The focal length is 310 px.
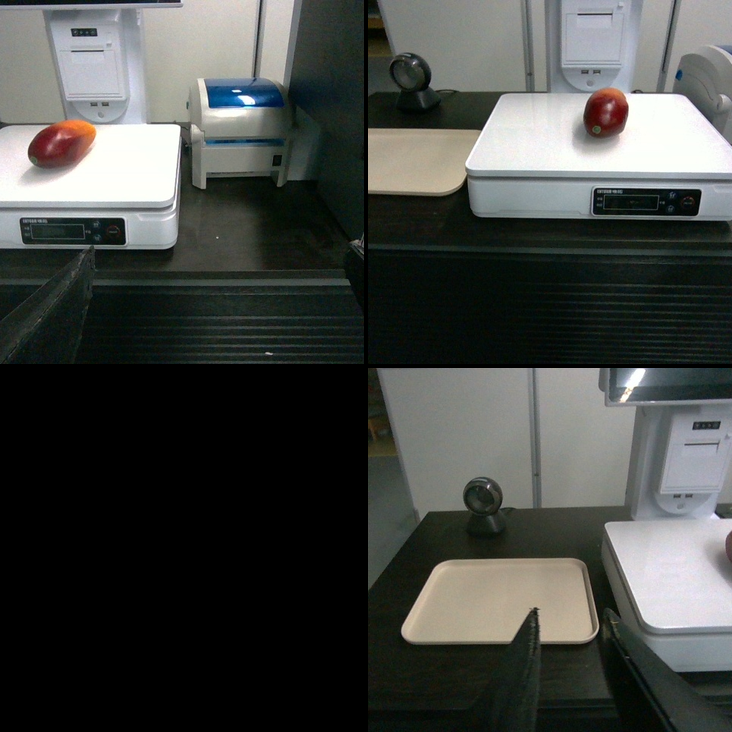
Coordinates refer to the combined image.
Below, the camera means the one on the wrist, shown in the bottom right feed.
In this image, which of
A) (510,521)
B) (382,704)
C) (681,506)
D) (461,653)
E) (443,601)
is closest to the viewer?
(382,704)

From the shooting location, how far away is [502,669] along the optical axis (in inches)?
2.84

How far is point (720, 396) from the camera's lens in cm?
50.0

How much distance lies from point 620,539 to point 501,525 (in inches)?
13.02

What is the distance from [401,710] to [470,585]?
24.4 centimetres

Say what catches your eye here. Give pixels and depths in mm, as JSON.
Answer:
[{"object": "round scanner", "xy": [483, 504], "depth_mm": 722}]

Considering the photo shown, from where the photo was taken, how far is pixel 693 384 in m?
0.492

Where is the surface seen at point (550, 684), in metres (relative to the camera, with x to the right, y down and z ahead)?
(0.001, 0.174, 0.391)

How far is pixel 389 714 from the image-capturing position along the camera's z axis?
375 millimetres

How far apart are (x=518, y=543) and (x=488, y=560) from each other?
10.0 centimetres

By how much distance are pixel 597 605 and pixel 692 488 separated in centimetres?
30.5

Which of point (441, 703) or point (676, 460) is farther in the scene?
point (676, 460)

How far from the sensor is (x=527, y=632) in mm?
85

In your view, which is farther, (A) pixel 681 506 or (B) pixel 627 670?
(A) pixel 681 506

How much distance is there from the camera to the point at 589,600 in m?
0.517

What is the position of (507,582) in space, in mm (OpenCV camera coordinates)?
(-81, 61, 576)

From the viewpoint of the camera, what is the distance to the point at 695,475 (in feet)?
1.939

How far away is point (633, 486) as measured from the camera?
0.662m
